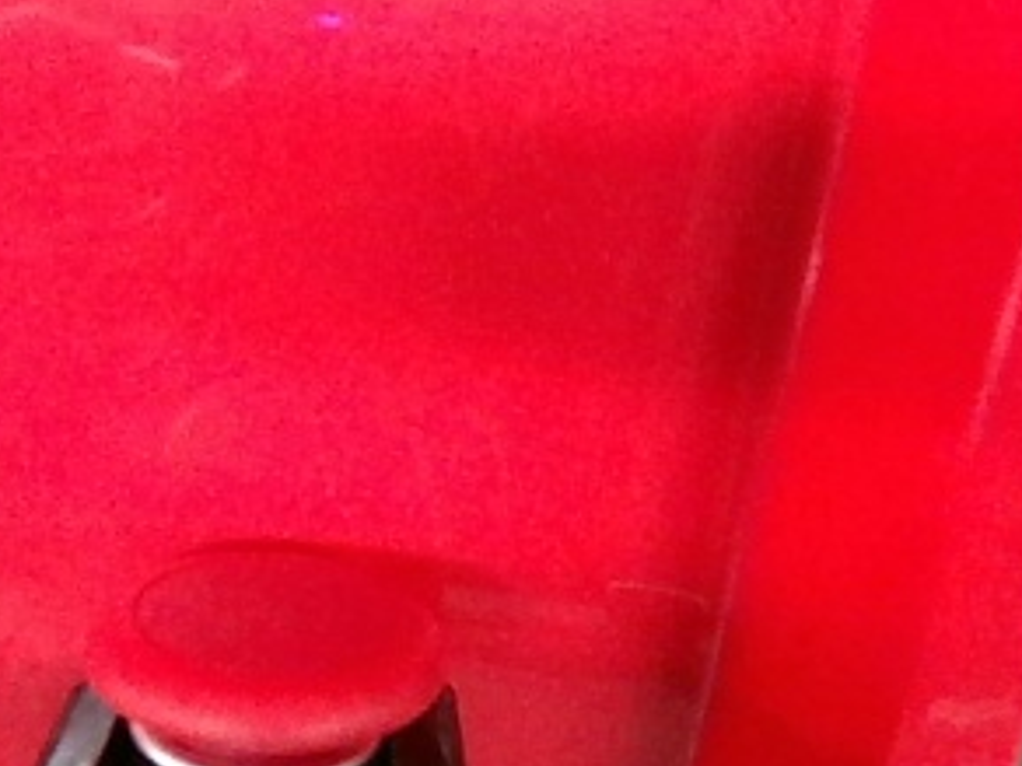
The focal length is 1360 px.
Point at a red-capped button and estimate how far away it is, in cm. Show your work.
Position in the image: (260, 655)
Edge pixels: (93, 653), (439, 670)
Size in the image = sqrt((439 - 93)^2 + (670 - 653)^2) = 346 px
True size: about 3.6 cm
Distance = focal length * true size / size in the image = 1360 * 3.6 / 346 = 14.2 cm
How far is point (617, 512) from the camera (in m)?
0.162
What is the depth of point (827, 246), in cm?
15.0
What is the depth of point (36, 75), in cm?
14.5
